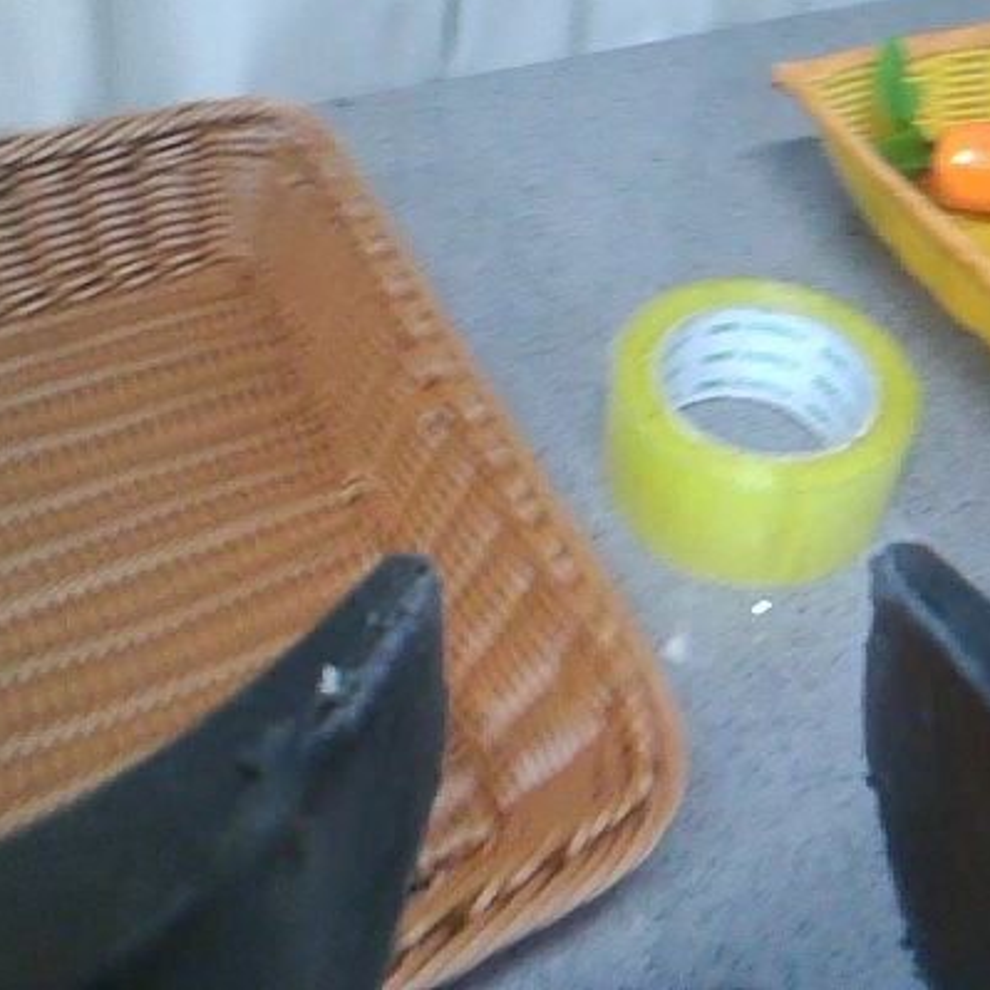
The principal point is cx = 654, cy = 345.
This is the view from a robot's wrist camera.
(1) Taking the camera as the origin, where is the tape? Express it as x, y, z in centimetres along x forward, y right, z up.
Solution: 40.0, 2.9, -5.7
